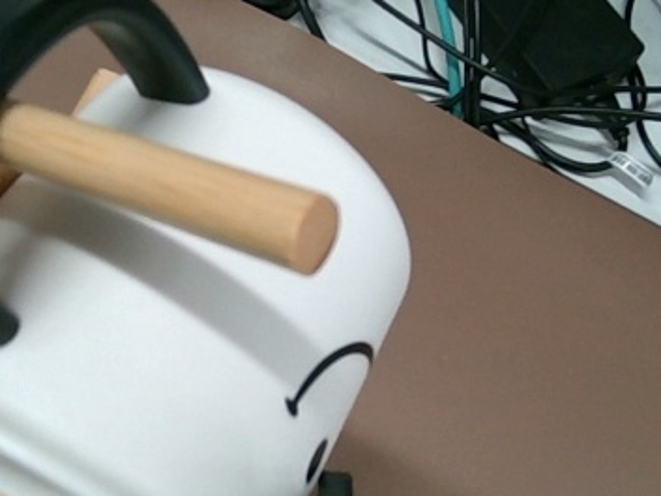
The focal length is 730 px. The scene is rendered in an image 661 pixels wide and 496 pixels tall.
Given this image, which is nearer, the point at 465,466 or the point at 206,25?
the point at 465,466

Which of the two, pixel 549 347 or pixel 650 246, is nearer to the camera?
pixel 549 347

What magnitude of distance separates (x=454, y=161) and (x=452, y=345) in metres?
0.121

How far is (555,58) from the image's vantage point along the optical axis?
49.2 cm

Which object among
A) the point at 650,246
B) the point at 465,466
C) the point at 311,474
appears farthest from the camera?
the point at 650,246

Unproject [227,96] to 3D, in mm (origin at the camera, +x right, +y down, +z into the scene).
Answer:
(-19, -28, 135)

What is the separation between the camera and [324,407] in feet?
0.443

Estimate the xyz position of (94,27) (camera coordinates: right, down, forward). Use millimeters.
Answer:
(-36, -34, 112)

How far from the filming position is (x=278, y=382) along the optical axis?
0.126 meters

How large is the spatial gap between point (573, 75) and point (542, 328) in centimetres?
17.6

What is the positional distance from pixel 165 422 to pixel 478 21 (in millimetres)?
425

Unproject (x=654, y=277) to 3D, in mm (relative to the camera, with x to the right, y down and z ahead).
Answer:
(202, 19, 454)

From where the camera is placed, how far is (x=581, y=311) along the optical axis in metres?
0.442

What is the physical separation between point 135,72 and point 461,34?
0.419 metres

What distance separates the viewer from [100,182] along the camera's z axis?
3.66 inches

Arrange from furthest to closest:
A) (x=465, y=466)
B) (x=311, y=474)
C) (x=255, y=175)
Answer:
(x=465, y=466) > (x=311, y=474) > (x=255, y=175)

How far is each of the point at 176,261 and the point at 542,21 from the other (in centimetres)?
44.4

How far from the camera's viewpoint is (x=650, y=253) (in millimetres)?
460

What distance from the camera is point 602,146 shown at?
1.640ft

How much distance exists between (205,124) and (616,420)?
1.200 feet

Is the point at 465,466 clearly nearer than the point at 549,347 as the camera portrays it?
Yes

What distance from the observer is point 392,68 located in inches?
20.04

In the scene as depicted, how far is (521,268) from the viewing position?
44.9cm
